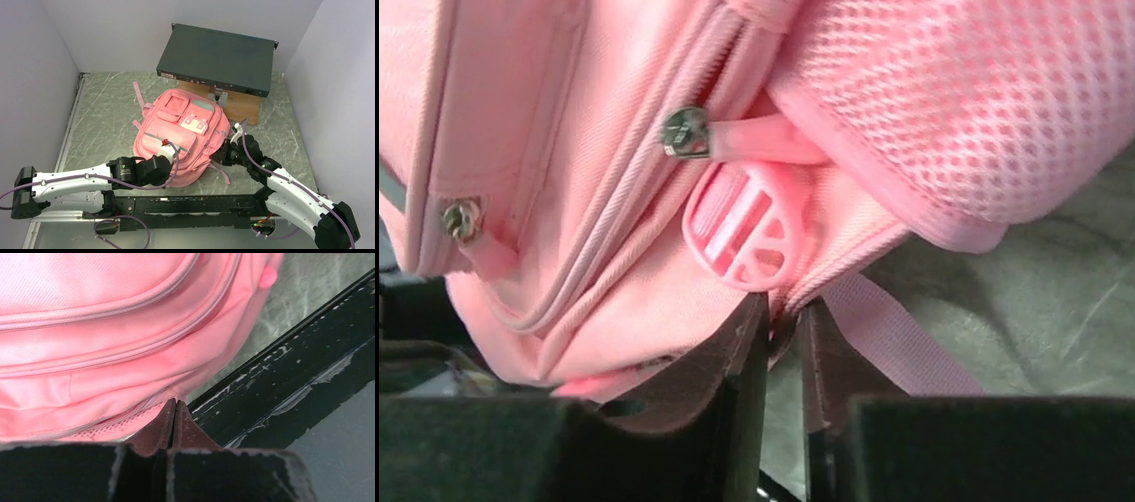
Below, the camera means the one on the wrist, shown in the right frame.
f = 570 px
Input: Could you tell me how far to the left or right the round pink plastic buckle seen at (744, 225) is from the fingers?
Output: Left: 0.009 meters
Input: Depth to the round pink plastic buckle seen at (744, 225), please.
Output: 0.136 meters
